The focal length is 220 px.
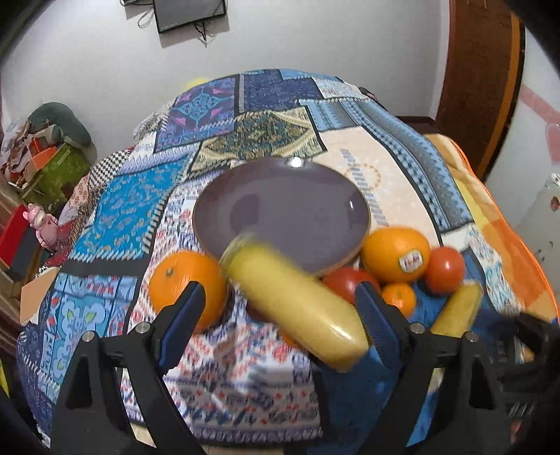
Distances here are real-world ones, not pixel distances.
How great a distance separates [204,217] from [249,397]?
0.18 meters

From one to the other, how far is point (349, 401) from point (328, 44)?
5.349ft

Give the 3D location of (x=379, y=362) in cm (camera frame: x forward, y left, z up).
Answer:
(12.9, -7.6, -10.5)

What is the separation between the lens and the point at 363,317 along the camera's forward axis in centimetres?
9.6

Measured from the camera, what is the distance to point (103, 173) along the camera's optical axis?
630 millimetres

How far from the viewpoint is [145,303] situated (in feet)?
0.55

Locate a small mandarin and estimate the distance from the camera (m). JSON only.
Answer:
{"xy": [398, 297], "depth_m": 0.146}

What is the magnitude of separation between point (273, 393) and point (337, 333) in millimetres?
65

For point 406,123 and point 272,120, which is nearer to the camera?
point 272,120

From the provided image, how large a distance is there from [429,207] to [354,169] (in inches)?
4.75

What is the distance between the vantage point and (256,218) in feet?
0.76

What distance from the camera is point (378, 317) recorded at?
0.08 meters

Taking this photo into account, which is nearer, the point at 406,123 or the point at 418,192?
the point at 418,192

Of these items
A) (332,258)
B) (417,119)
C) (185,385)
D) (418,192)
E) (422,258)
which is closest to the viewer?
(185,385)

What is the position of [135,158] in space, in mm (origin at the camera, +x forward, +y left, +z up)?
(399, 339, 158)

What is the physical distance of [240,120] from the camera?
42.3 cm

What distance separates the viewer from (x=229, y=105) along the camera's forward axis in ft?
1.47

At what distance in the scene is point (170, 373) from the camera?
11.8 centimetres

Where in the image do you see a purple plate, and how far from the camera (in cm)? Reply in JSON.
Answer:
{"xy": [280, 213], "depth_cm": 23.6}
